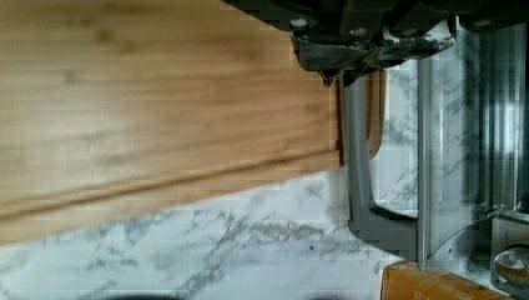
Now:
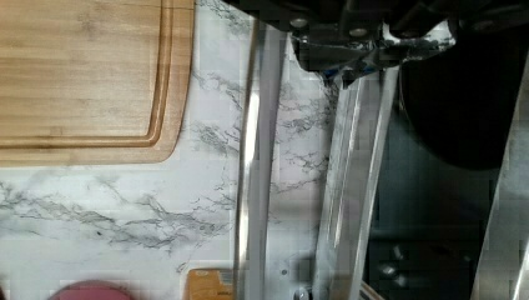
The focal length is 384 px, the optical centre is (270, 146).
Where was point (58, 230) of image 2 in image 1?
[276, 253]
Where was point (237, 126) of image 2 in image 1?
[409, 115]
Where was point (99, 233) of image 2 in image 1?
[311, 247]
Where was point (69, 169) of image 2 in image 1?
[283, 184]
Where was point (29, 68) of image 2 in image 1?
[264, 78]
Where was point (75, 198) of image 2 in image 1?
[289, 214]
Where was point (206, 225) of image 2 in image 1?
hidden
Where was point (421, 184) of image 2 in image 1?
out of view
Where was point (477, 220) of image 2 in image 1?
out of view
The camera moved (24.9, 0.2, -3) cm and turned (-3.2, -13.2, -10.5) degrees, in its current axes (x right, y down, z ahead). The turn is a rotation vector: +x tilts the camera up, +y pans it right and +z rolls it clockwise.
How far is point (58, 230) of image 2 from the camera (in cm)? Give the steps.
Same point in image 1: (276, 253)
Lens distortion: small
Corrected for the turn = (276, 253) rotated by (3.2, 13.2, 10.5) degrees = (347, 240)
Disparity in x = 347 - 58 = 289 px
Pixels from centre = 347 - 270 = 77 px
Depth = (focal length · move right - pixels from centre · move ahead) / disparity = (384 · 24.9 - 77 · (-3)) / 289 = (9561.6 - (-231)) / 289 = 9792.6 / 289 = 33.9 cm
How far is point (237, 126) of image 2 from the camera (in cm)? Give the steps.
Same point in image 1: (409, 115)
Lens distortion: small
Corrected for the turn = (409, 115) rotated by (3.2, 13.2, 10.5) degrees = (527, 126)
Disparity in x = 527 - 237 = 290 px
Pixels from centre = 527 - 270 = 257 px
Depth = (focal length · move right - pixels from centre · move ahead) / disparity = (384 · 24.9 - 257 · (-3)) / 290 = (9561.6 - (-771)) / 290 = 10332.6 / 290 = 35.6 cm
